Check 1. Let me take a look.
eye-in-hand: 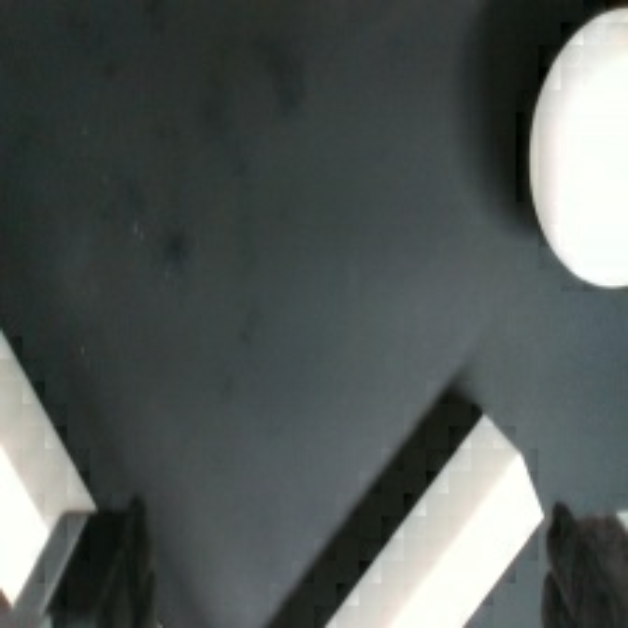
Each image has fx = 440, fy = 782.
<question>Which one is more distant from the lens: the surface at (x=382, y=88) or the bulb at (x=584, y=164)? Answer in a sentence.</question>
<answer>The surface at (x=382, y=88) sits farther back.</answer>
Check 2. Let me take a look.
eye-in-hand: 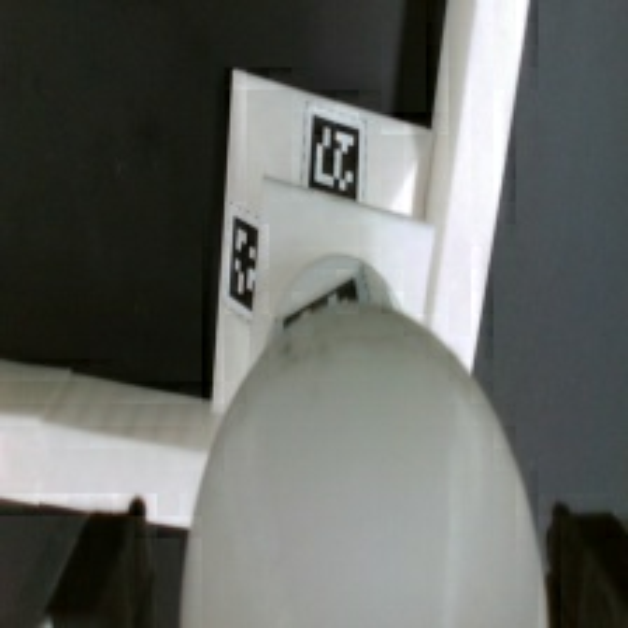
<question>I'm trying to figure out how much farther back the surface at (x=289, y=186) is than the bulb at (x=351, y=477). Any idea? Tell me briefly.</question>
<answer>About 7.4 cm further away.</answer>
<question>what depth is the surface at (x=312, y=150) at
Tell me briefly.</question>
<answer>17.9 cm, roughly.</answer>
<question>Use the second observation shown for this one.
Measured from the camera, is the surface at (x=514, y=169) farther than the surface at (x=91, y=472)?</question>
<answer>Yes</answer>
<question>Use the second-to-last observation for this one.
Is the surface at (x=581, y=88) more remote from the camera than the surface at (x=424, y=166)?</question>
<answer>No</answer>
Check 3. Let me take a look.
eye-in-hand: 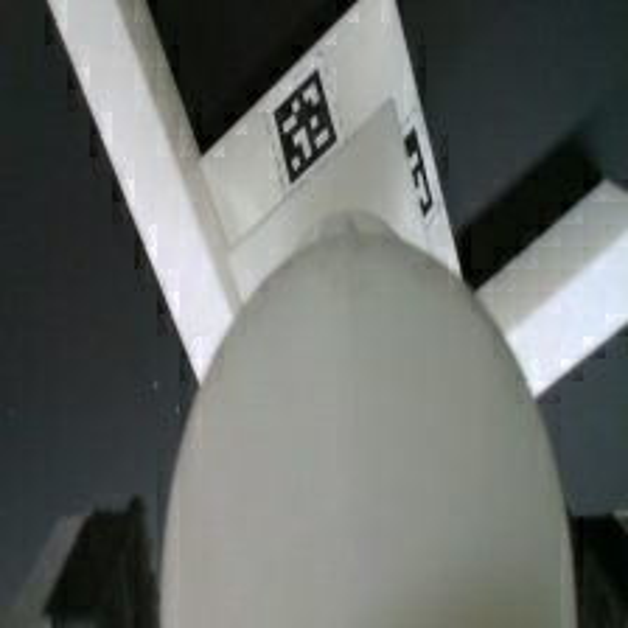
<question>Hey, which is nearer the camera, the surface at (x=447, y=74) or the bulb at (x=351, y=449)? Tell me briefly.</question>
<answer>The bulb at (x=351, y=449), by the look of it.</answer>
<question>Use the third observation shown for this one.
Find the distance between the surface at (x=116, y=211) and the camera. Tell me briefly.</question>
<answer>Looks like 19.1 cm.</answer>
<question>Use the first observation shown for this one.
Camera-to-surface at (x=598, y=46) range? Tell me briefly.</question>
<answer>16.0 cm or so.</answer>
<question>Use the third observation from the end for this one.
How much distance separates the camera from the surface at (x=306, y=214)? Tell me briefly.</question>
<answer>About 19.0 cm.</answer>
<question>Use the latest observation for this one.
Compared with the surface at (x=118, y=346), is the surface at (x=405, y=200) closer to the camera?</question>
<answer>Yes</answer>
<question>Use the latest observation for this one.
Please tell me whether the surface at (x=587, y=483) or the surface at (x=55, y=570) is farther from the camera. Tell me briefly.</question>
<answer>The surface at (x=587, y=483), I'd say.</answer>
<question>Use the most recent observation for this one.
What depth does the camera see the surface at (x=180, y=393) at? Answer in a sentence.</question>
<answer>It's 20.8 cm away.</answer>
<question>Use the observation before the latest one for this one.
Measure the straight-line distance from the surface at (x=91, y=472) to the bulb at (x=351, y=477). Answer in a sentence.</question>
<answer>My estimate is 14.9 cm.</answer>
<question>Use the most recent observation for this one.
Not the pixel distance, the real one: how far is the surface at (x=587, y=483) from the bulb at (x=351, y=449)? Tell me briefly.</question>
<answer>Around 21.6 cm, point to point.</answer>
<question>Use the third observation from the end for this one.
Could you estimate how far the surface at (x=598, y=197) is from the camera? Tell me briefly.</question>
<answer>About 15.7 cm.</answer>
